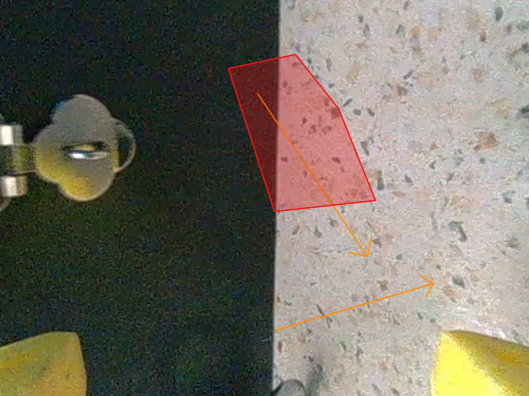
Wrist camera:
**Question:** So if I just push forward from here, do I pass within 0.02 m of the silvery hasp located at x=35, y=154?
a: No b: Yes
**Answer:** a: No

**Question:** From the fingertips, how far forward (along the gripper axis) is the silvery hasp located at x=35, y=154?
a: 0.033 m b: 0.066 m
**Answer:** a: 0.033 m

